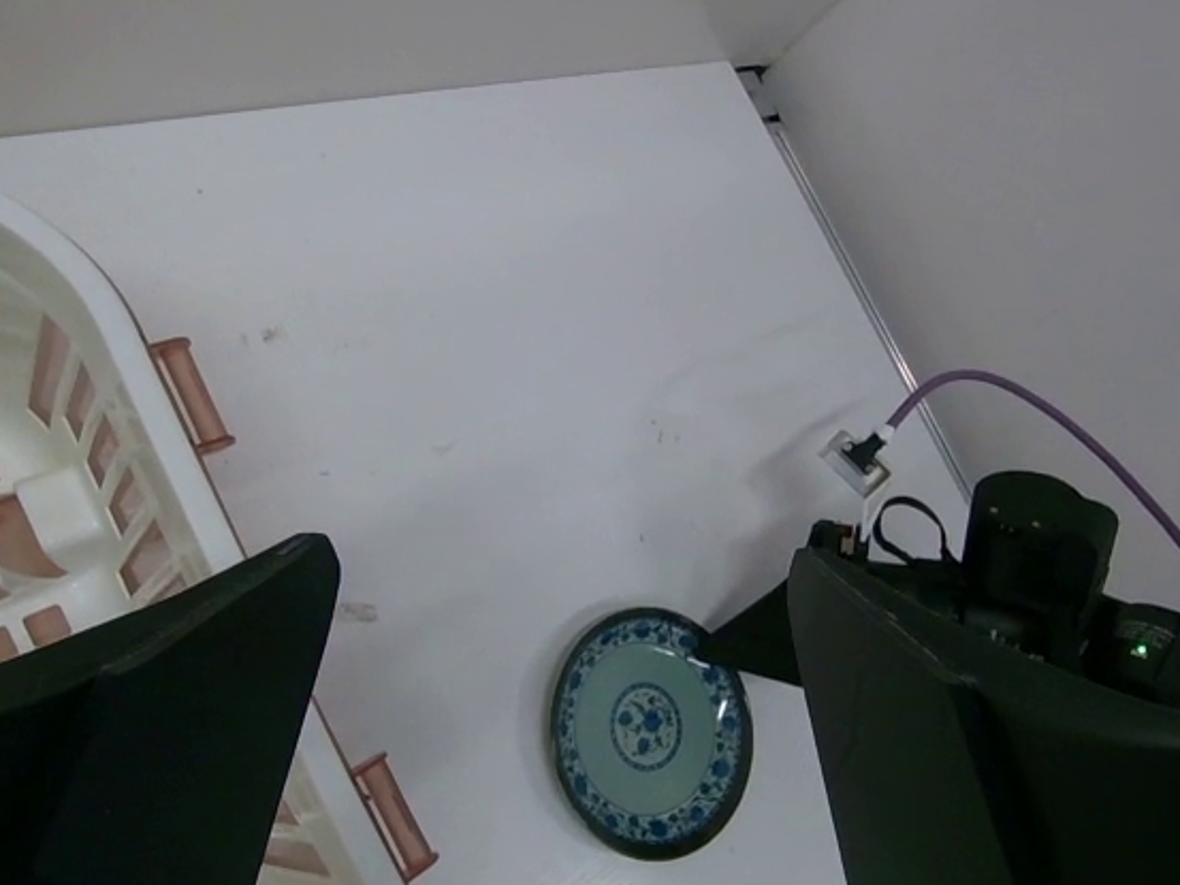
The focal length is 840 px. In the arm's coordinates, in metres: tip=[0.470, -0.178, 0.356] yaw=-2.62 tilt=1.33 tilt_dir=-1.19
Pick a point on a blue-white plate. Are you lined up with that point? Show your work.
Blue-white plate: pixel (649, 721)
Going straight down, the gripper lands at: (246, 725)
Offset right in the picture: about 0.241 m
Offset up in the picture: about 0.017 m
Picture right, in the arm's axes = (cos(yaw), sin(yaw)) = (cos(-2.62), sin(-2.62)) = (-0.867, -0.498)
Picture up, in the arm's axes = (-sin(yaw), cos(yaw)) = (0.498, -0.867)
Move = offset right * picture right + offset up * picture up = 0.241 * (-0.867, -0.498) + 0.017 * (0.498, -0.867) = (-0.200, -0.135) m
Goal = tip + move = (0.470, -0.178) + (-0.200, -0.135) = (0.270, -0.313) m
Distance to move = sqrt((-0.200)^2 + (-0.135)^2) = 0.241 m
Lined up (within 0.02 m)? 0.241 >= 0.02, so no
